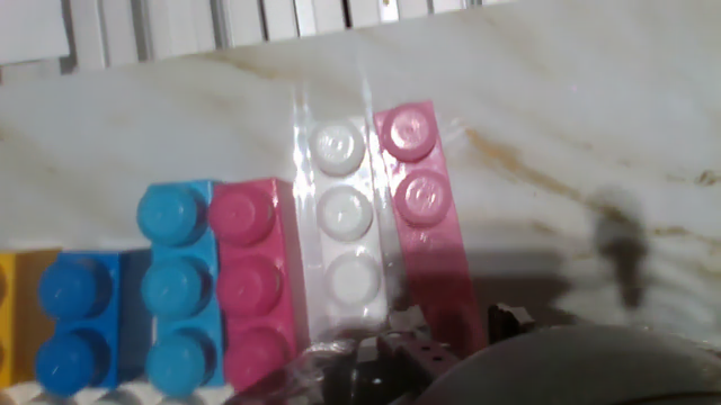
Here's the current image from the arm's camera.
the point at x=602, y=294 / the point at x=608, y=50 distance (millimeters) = 131
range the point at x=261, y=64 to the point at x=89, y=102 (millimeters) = 100
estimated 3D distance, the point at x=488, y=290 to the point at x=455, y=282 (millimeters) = 32
